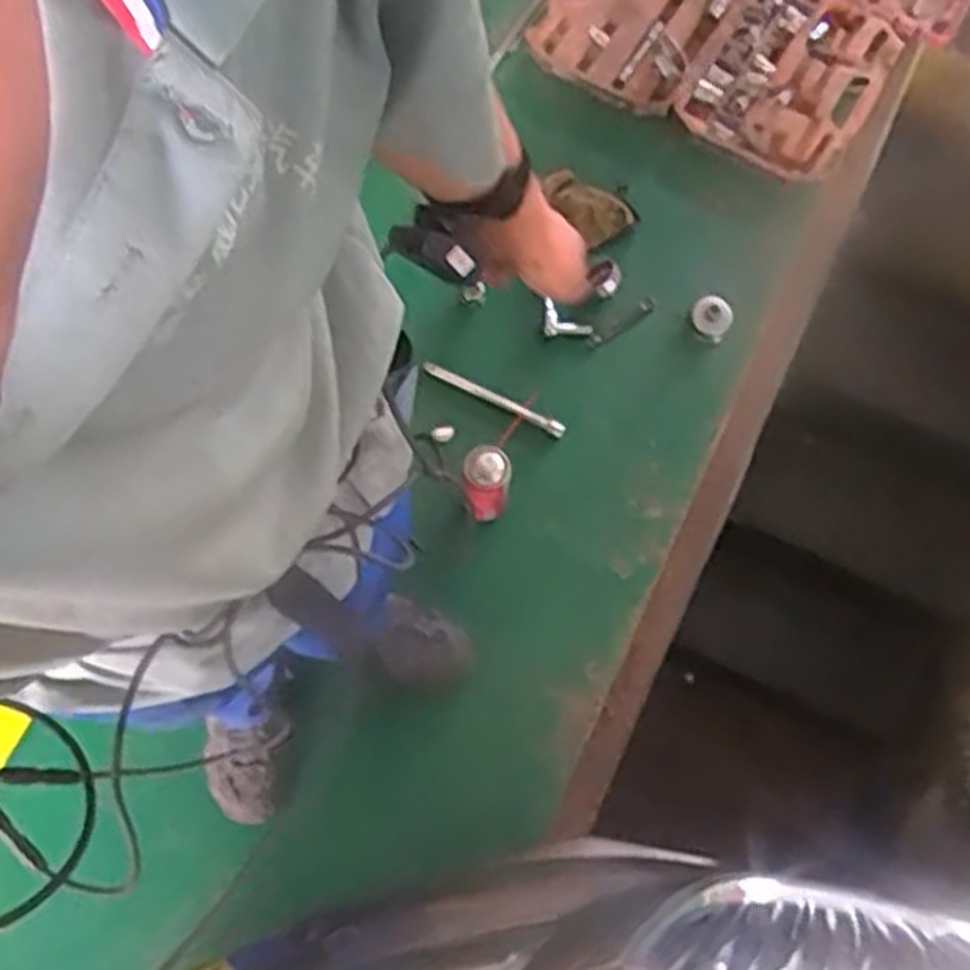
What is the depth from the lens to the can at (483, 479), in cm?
148.5
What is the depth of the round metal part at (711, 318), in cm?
164.7
